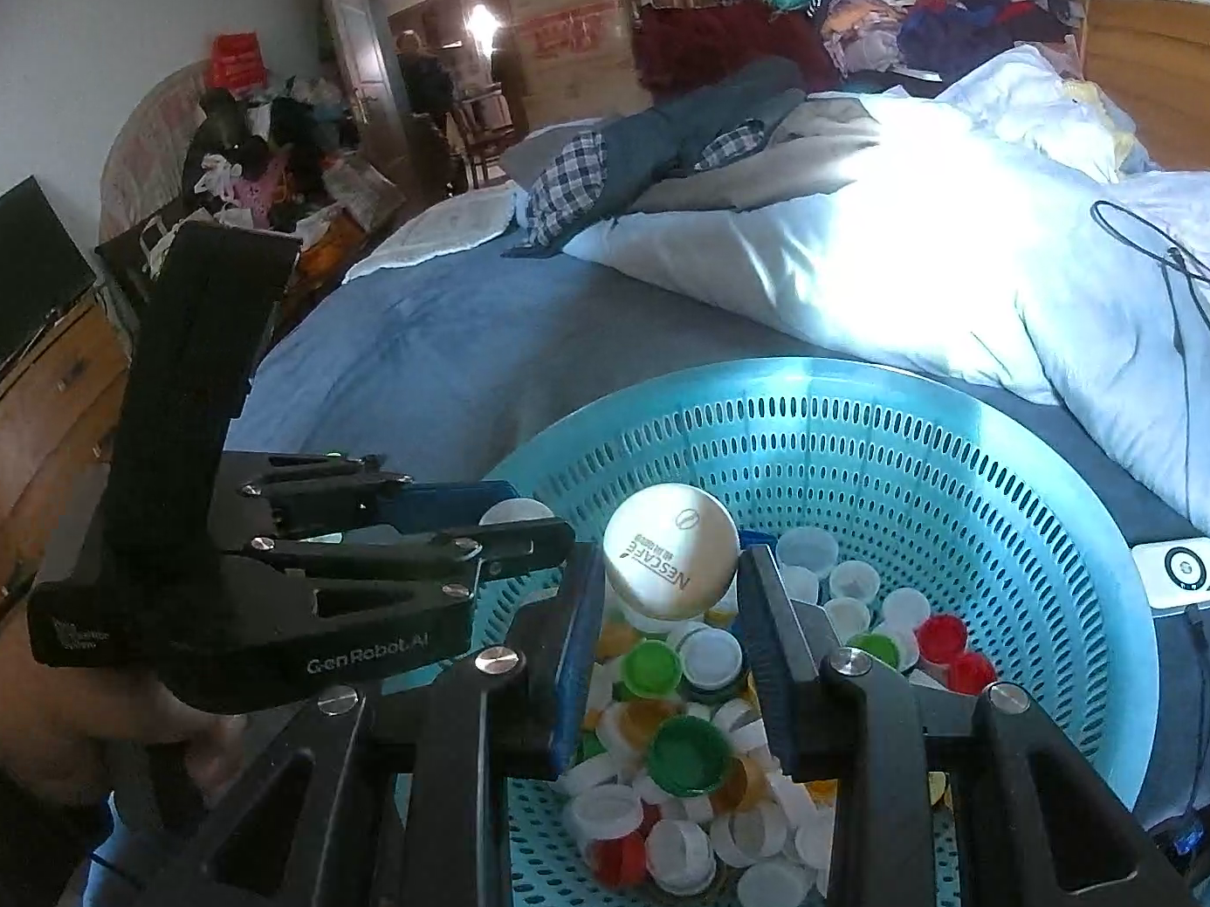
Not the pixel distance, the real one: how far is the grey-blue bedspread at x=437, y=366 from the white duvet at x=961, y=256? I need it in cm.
62.3 centimeters.
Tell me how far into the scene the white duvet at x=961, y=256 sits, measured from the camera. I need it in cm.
48.3 centimeters.
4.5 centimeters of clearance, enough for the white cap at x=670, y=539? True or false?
True.
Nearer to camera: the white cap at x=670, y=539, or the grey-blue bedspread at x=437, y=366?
The white cap.
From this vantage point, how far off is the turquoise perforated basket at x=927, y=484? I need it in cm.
30.2 centimeters.
